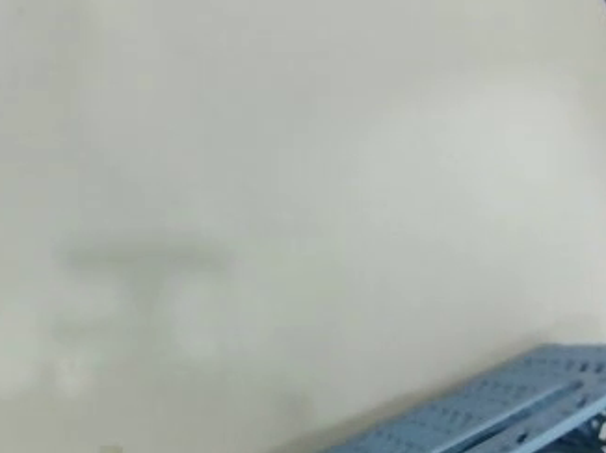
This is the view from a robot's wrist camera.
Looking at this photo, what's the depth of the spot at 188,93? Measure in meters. The depth of the spot at 188,93 is 0.340 meters.
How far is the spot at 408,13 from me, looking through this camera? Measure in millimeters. The spot at 408,13 is at a depth of 382 millimeters.
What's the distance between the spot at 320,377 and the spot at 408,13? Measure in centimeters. The distance of the spot at 320,377 from the spot at 408,13 is about 21.3 centimeters.
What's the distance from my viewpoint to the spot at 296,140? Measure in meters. Looking through the camera, the spot at 296,140 is about 0.354 meters away.
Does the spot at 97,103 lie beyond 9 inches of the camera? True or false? true
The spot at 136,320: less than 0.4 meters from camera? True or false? true
